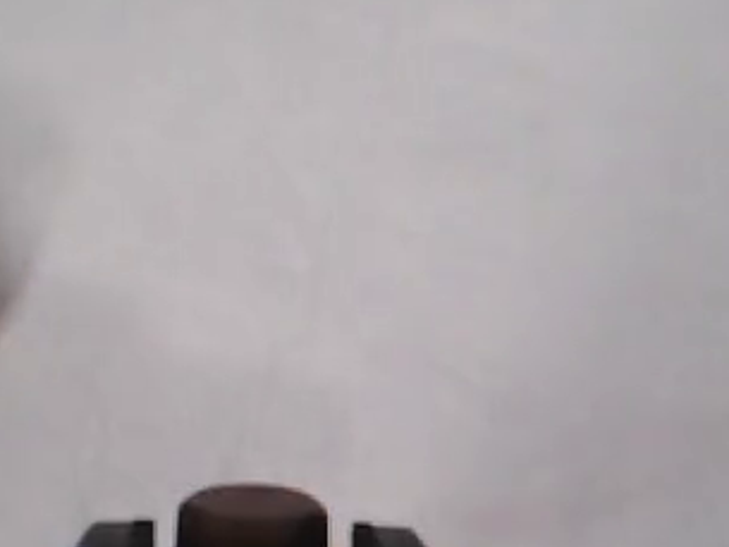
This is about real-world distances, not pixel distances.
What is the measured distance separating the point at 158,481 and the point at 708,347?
5.76 inches

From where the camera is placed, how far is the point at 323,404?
311 millimetres

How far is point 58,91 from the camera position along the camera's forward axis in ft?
1.095

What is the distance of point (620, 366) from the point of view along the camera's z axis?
314 mm

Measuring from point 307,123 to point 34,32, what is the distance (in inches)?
3.35

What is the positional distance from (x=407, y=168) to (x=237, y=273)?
0.180 feet

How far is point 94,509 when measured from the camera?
0.304 m

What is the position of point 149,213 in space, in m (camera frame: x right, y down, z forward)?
(-0.060, -0.017, 0.325)

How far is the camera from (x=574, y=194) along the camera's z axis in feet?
1.067

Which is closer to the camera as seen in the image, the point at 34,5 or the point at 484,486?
the point at 484,486

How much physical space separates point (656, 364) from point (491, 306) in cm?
4.4

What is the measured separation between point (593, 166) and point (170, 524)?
0.148 m

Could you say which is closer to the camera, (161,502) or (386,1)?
(161,502)

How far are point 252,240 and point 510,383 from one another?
7.9cm

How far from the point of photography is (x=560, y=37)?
13.24 inches

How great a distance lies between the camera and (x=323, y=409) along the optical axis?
0.311 meters

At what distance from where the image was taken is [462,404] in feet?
1.020

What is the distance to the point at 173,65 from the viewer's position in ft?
1.100

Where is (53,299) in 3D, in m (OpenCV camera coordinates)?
(-0.085, 0.007, 0.319)

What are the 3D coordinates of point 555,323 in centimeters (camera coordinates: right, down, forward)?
(5.0, 1.3, 31.6)
